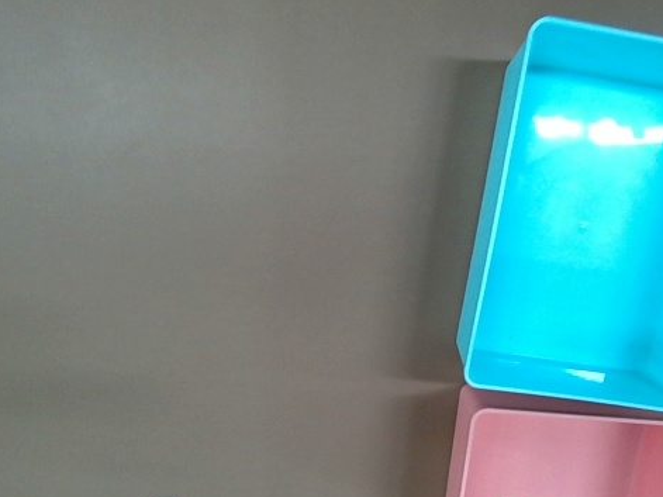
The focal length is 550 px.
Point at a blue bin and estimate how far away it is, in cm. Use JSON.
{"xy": [635, 158], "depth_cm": 52.7}
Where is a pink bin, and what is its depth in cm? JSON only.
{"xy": [607, 486], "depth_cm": 61.0}
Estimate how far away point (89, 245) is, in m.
0.517
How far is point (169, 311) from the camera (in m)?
0.536
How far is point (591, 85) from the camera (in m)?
0.501
